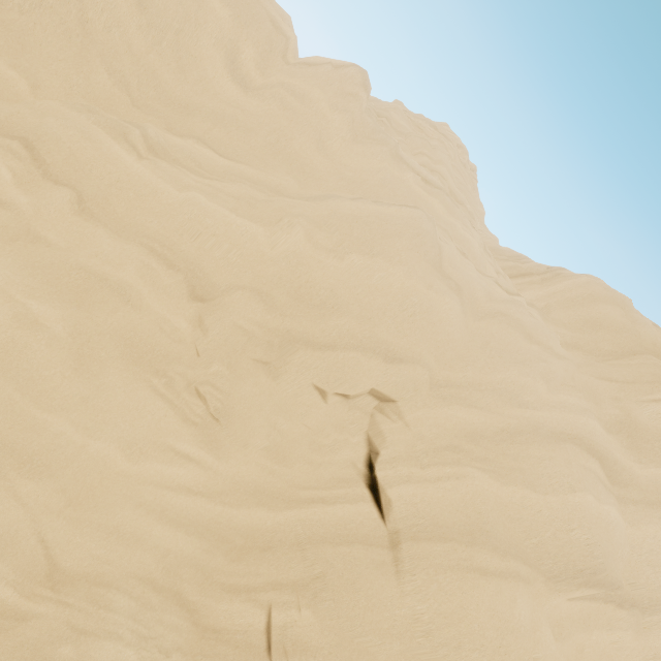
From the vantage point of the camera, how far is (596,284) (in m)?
10.0

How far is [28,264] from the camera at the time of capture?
592 centimetres

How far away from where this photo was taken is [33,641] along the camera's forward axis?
5391 millimetres

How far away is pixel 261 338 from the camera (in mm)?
6902

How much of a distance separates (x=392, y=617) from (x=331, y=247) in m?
7.02

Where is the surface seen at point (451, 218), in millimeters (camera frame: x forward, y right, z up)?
(9430, 3462, 3197)

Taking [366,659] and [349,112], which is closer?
[366,659]

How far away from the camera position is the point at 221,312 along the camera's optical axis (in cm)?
676

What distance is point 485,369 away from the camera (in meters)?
7.44

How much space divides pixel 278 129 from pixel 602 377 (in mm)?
10229

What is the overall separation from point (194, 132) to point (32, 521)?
28.6 ft

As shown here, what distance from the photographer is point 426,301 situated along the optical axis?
23.3ft

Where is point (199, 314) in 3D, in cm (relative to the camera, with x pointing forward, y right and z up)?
(707, -279, 34)

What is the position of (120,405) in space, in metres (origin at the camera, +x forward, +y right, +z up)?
(6.44, -4.10, -1.46)

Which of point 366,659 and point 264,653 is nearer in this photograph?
point 366,659

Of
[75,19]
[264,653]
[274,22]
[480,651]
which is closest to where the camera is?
[480,651]

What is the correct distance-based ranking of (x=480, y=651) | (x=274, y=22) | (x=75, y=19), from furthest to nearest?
(x=274, y=22)
(x=75, y=19)
(x=480, y=651)

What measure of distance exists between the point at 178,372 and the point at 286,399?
7.92ft

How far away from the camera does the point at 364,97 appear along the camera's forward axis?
28.6 ft

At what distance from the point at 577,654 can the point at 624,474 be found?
3459 millimetres

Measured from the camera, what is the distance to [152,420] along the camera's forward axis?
6715 millimetres

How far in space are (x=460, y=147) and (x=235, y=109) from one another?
17.6 meters
